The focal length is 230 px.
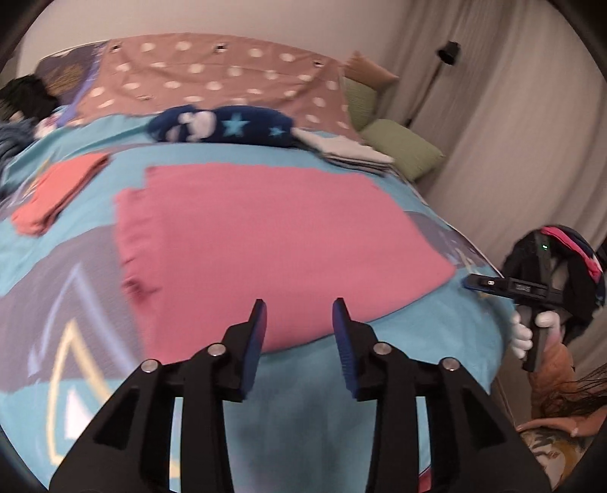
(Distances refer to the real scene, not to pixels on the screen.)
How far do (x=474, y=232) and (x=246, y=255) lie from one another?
4.463 ft

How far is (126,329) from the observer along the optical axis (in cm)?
13.0

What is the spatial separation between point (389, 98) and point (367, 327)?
185.2cm

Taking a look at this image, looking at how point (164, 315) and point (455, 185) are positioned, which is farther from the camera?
point (455, 185)

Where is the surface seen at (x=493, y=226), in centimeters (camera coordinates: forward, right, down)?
(96.5, 106.5, -10.7)

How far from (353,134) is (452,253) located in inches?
38.92

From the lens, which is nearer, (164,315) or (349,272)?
(164,315)

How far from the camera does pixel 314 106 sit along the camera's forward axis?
110.1cm

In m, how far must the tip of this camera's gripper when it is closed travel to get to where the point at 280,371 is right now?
0.06

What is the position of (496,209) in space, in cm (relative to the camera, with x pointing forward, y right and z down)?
(93.9, 107.5, -19.8)

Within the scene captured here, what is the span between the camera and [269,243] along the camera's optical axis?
24.1 cm

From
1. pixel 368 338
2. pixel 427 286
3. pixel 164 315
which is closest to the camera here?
pixel 368 338

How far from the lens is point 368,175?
0.54 meters

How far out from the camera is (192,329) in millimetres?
147

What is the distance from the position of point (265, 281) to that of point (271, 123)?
395mm

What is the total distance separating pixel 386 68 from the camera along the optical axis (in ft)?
4.45

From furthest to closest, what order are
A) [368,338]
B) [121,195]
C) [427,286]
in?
[427,286] > [121,195] > [368,338]

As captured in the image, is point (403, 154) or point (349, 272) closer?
point (349, 272)

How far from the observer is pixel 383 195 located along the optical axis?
0.43 meters

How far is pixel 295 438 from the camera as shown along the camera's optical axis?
11.3cm

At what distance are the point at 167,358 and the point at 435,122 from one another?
1.63 meters

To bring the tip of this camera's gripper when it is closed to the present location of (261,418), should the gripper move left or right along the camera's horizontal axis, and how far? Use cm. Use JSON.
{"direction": "left", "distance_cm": 2.5}

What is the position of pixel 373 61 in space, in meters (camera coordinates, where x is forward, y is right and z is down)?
(1.325, 0.562, -1.432)

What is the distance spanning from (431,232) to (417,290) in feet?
0.71

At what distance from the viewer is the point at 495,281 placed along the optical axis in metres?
0.24

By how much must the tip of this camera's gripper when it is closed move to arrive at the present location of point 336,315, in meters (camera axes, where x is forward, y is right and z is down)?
(-0.021, 0.017, -0.001)

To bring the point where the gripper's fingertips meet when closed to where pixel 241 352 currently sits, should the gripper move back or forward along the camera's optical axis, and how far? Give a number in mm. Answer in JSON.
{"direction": "back", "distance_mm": 54}
